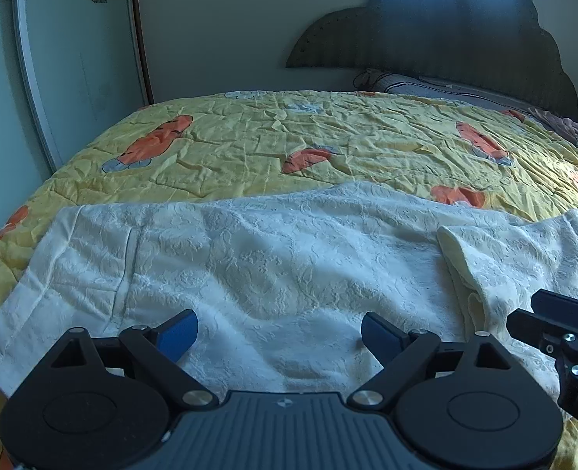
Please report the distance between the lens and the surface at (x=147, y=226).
21.2 centimetres.
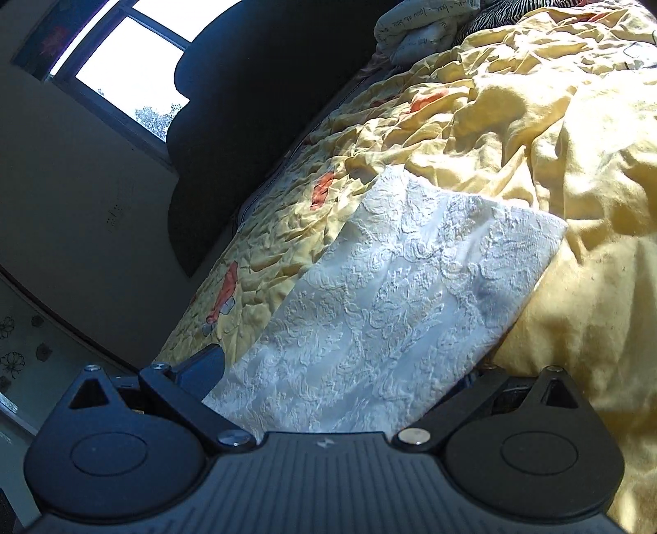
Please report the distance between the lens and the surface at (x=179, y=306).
156.1 centimetres.
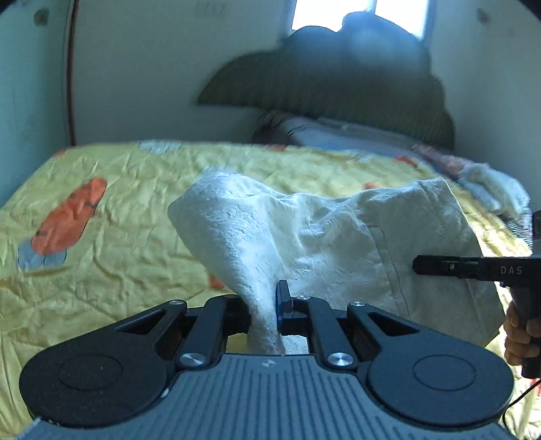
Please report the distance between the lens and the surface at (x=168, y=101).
112.8 centimetres.
